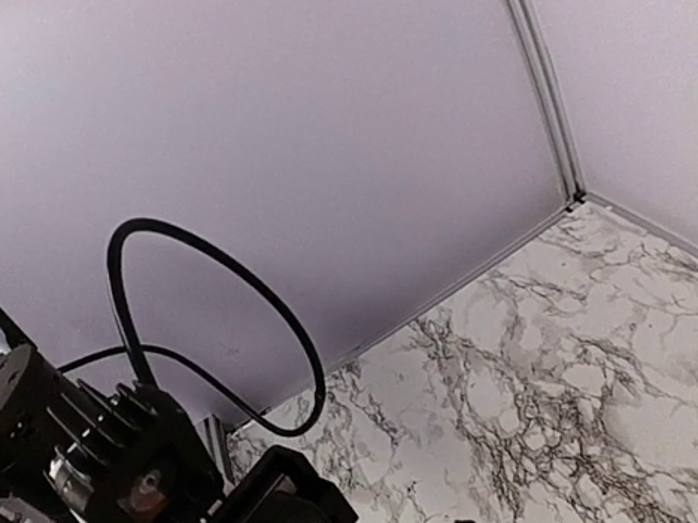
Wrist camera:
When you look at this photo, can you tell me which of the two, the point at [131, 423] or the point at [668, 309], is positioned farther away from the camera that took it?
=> point at [668, 309]
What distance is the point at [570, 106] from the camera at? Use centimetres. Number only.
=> 75
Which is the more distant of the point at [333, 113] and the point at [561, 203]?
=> point at [561, 203]
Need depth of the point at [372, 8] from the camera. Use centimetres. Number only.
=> 63
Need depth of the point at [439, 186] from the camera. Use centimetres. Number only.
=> 77
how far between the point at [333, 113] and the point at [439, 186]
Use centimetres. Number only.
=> 20
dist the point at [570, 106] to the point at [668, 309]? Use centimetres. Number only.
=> 36
